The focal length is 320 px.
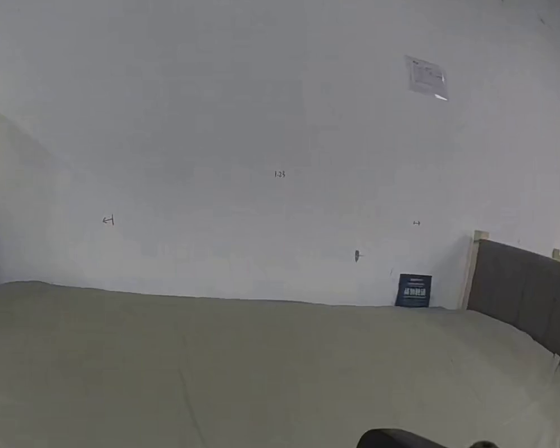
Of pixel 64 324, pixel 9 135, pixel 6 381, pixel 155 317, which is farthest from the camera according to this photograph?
pixel 9 135

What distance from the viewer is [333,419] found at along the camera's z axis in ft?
1.61

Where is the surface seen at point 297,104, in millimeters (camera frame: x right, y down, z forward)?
(88, -455, 1197)

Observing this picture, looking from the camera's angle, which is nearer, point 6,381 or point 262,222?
point 6,381

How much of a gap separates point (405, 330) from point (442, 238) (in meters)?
0.57

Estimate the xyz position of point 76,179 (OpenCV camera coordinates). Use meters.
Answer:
(-0.767, -0.201, 1.053)

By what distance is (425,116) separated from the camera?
1306 millimetres

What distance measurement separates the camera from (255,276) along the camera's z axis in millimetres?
1208

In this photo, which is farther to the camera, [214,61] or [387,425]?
[214,61]

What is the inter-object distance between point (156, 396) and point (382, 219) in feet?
3.56

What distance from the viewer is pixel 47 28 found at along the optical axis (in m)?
0.97

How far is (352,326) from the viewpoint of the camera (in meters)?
0.97

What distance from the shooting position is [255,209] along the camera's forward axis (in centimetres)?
119.3

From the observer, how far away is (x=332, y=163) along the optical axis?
4.059 feet

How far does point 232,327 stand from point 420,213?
3.105ft

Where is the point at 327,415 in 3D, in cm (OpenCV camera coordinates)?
(10.5, 32.9, 50.3)

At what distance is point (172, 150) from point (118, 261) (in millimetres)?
478

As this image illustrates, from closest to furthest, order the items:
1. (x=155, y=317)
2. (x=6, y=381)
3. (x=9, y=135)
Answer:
(x=6, y=381)
(x=155, y=317)
(x=9, y=135)

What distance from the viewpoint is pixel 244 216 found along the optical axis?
1.19m

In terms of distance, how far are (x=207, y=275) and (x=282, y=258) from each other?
0.29 m

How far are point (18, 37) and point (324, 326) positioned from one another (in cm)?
170.6

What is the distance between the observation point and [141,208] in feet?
3.65

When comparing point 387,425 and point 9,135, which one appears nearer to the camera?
point 387,425
